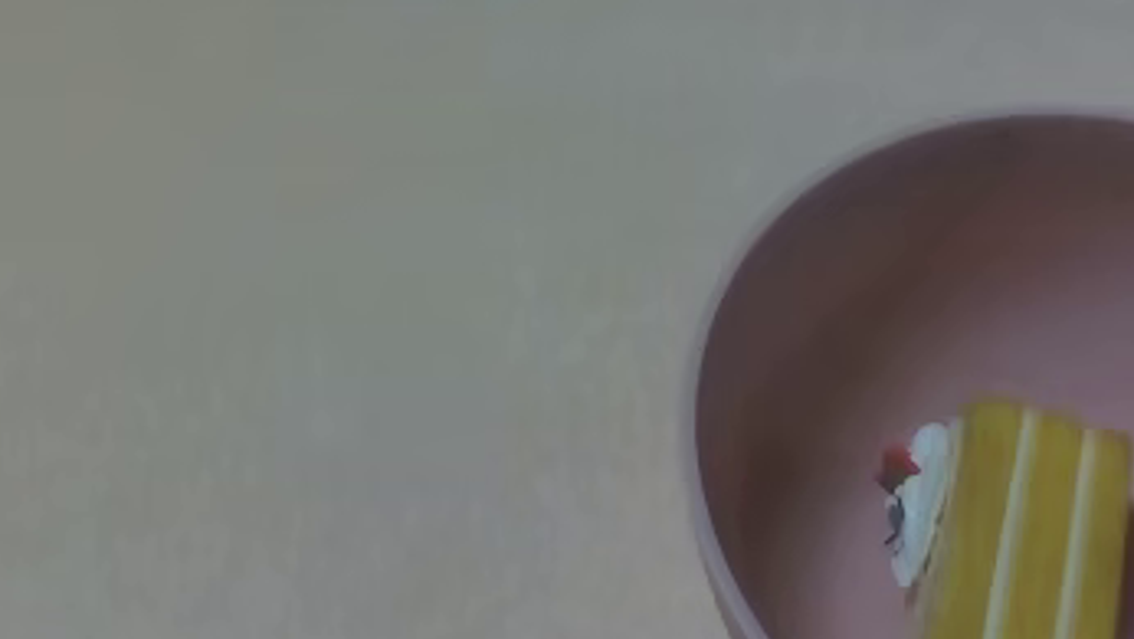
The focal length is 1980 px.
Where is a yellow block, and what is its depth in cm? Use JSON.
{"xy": [1017, 588], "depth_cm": 37.4}
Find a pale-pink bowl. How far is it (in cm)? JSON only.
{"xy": [748, 381], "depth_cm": 38.7}
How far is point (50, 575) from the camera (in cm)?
41.8
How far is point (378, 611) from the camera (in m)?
0.411
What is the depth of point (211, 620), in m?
0.411
